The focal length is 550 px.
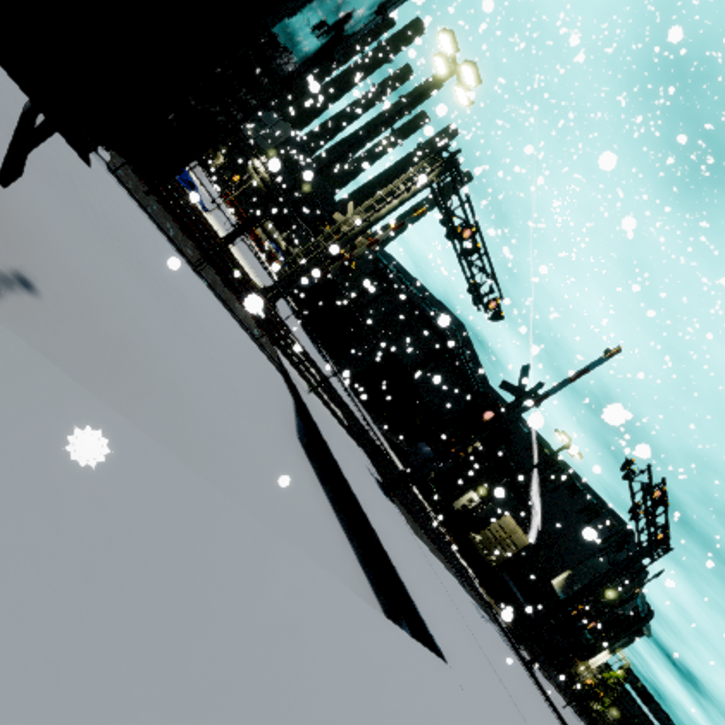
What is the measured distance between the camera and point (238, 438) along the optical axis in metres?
6.79

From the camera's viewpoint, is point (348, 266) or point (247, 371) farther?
point (348, 266)

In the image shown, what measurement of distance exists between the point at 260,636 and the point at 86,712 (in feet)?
4.45

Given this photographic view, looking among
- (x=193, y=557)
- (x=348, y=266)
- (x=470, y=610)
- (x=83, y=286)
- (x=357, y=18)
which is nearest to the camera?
(x=193, y=557)

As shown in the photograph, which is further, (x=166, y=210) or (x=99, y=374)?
(x=166, y=210)

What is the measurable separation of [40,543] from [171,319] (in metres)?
6.26

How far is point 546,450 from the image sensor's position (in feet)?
224

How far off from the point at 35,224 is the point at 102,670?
4.82 meters

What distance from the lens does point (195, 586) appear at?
2493 millimetres

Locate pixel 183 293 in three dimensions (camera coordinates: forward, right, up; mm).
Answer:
(8507, -2784, 1028)

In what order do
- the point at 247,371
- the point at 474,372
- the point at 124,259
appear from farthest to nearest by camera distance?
the point at 474,372 → the point at 247,371 → the point at 124,259

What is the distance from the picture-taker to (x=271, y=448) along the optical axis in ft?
26.6

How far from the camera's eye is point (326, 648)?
11.4 feet

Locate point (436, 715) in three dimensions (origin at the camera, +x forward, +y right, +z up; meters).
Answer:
(4.85, 0.68, -3.26)

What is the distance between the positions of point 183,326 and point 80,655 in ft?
21.8

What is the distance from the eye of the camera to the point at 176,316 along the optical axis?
25.9 feet

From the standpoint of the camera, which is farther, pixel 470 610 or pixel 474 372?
pixel 474 372

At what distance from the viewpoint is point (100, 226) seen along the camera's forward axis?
24.2 feet

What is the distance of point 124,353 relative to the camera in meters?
5.12

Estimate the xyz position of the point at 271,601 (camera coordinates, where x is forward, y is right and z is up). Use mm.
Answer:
(3176, -553, -1447)

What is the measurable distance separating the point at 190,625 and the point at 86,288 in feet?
13.5

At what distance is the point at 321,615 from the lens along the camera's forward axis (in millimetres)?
3816

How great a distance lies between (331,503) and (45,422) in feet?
25.2
